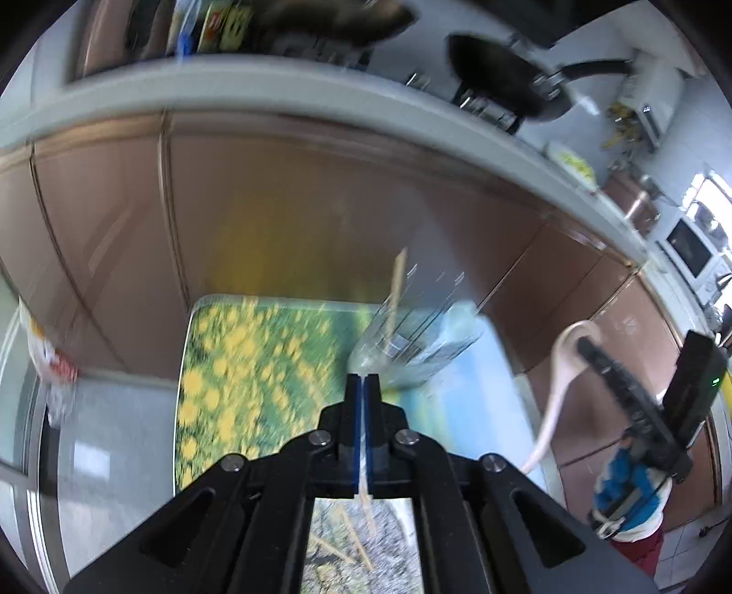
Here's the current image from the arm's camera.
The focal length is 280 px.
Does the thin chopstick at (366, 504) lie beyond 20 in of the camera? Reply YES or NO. NO
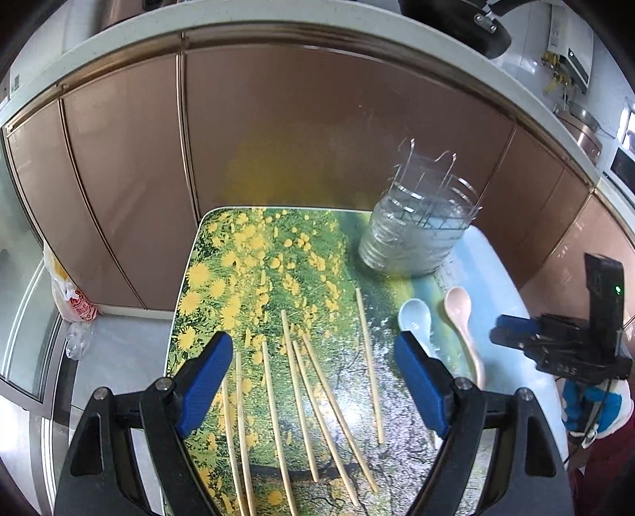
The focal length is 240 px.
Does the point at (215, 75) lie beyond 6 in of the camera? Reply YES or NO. YES
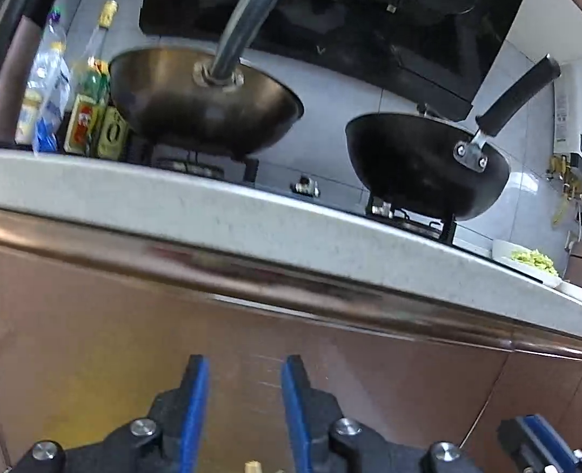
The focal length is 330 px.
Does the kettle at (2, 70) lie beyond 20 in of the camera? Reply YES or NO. NO
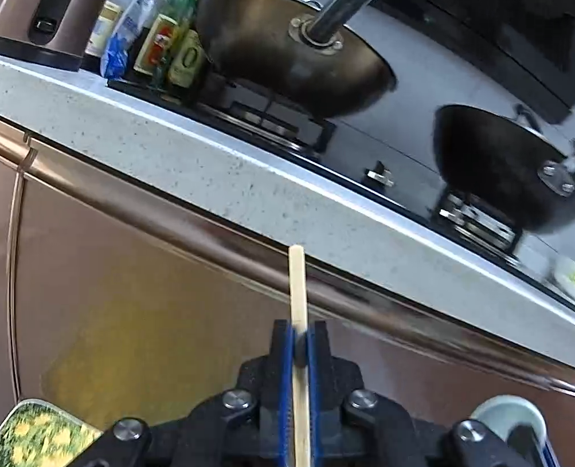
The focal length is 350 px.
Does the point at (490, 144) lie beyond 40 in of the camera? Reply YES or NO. NO
